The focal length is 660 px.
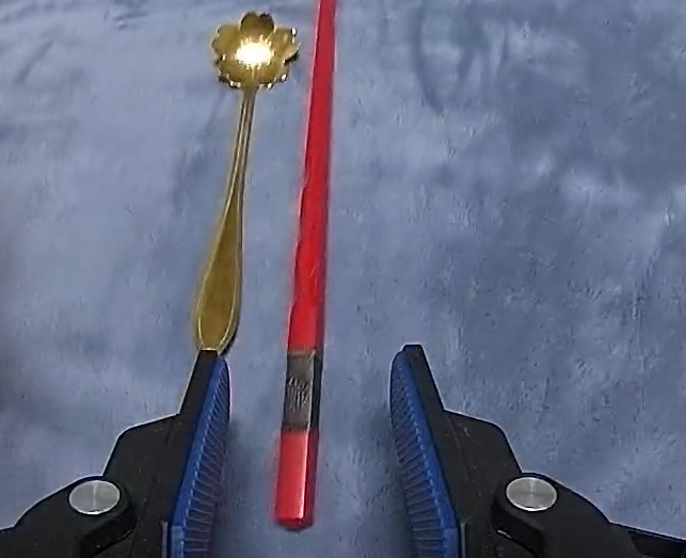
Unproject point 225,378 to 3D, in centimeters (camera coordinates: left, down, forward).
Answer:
(2.1, 1.8, 12.0)

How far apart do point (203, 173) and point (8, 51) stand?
0.121 metres

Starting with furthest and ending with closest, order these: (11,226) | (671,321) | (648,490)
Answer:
(11,226), (671,321), (648,490)

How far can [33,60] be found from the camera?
0.747 ft

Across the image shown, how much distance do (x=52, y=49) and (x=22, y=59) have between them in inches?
0.52

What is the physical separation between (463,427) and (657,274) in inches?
3.39

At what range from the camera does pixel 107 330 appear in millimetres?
164

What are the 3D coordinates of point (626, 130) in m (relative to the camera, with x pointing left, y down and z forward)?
(-0.087, -0.043, 0.185)

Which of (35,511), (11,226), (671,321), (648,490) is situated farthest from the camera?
(11,226)

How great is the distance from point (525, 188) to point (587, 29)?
0.254 feet

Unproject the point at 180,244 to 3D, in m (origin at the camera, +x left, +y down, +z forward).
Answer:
(0.044, -0.009, 0.177)

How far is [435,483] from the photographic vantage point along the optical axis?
91 mm

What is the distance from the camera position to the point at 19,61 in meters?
0.228

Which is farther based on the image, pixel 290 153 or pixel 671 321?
pixel 290 153

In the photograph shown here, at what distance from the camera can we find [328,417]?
0.148m

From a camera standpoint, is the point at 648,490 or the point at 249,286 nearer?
the point at 648,490

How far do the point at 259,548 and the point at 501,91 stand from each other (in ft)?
0.488

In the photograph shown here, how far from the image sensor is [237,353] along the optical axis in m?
0.159

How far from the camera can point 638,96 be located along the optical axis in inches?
7.51

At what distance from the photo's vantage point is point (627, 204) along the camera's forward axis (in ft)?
0.561

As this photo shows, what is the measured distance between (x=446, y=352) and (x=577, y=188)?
0.062m

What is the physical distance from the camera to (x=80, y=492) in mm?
82

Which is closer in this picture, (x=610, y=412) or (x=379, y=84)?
(x=610, y=412)
